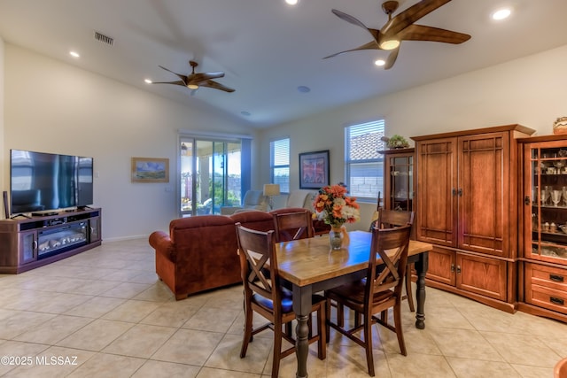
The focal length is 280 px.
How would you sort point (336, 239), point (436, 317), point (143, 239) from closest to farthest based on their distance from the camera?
1. point (336, 239)
2. point (436, 317)
3. point (143, 239)

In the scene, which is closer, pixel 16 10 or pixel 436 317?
pixel 436 317

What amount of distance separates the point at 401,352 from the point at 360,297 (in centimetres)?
58

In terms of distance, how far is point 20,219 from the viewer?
4051mm

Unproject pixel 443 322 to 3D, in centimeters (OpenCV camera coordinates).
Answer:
(147, 123, 255)

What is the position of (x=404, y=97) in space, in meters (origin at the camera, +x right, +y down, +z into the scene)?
(1.91, -1.44, 4.38)

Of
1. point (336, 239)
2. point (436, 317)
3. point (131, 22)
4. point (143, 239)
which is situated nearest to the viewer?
point (336, 239)

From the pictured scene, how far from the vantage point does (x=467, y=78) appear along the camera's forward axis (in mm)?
3621

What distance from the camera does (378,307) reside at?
6.46ft

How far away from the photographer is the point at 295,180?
6.80m

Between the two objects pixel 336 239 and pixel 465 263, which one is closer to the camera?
pixel 336 239

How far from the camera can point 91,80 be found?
18.6 feet

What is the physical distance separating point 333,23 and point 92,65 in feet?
15.8

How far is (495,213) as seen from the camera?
285 centimetres

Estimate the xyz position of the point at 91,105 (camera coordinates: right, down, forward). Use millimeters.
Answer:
(-3929, -1706, 5668)

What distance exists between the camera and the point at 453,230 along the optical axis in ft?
10.3

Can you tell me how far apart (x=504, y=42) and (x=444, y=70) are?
0.74 meters

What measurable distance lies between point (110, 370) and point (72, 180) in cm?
435

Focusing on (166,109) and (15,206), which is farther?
(166,109)

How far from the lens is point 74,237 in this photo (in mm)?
4984

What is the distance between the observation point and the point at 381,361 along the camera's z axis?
6.57 ft

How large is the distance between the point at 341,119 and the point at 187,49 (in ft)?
9.95

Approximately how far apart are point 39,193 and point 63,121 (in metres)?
1.65
